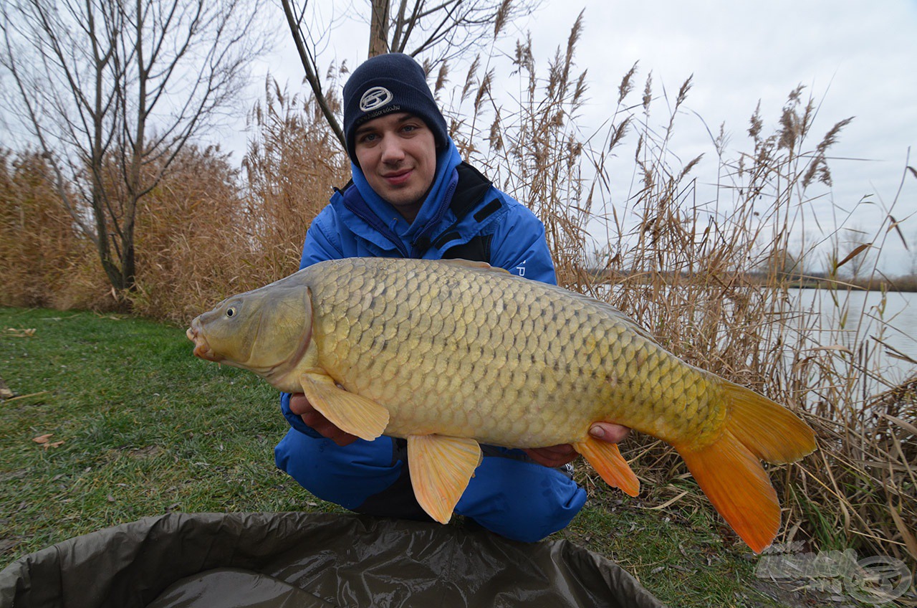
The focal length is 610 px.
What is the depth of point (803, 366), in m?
1.120
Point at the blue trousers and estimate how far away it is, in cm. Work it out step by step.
Position in the image: (390, 490)
Edge pixels: (274, 457), (579, 506)
Apparent size = √((579 − 274)² + (506 − 457)²) = 309 px
Actual size ≈ 45.2 cm
Distance = focal length × actual size ÷ apparent size = 610 × 45.2 ÷ 309 = 89.2 cm
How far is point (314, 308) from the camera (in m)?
0.694
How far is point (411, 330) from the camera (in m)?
0.668
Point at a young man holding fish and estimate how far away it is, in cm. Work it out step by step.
Position in the image: (425, 226)
Edge pixels: (392, 53), (458, 513)
Apparent size = √((458 − 392)² + (513 − 53)²) = 465 px
Actual size ≈ 70.6 cm
Distance = focal length × actual size ÷ apparent size = 610 × 70.6 ÷ 465 = 92.6 cm
